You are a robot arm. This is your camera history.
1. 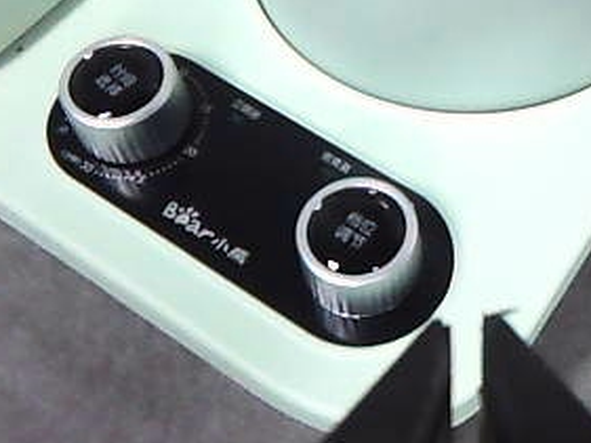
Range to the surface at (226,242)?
approx. 28 centimetres
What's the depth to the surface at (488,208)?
approx. 27 centimetres
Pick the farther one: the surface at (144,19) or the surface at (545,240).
the surface at (144,19)
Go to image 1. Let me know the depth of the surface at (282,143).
approx. 29 centimetres
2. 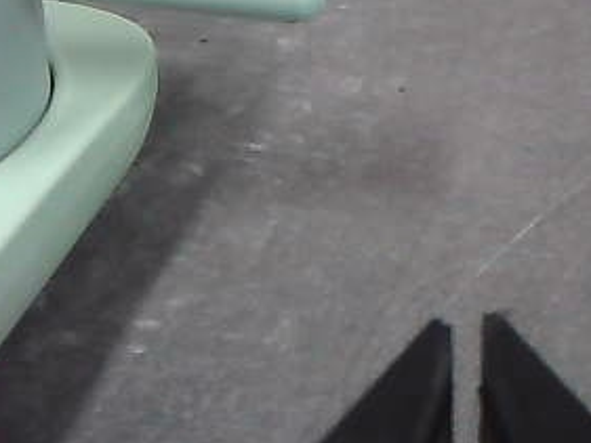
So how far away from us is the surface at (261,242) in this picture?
approx. 35 centimetres
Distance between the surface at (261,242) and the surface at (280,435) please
approx. 9 centimetres
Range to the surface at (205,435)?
approx. 28 centimetres
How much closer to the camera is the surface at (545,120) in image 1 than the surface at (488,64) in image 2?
17 centimetres
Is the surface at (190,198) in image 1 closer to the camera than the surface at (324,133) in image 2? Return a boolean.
true
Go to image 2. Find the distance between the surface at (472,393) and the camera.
approx. 29 centimetres
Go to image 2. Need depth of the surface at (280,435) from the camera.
approx. 28 centimetres
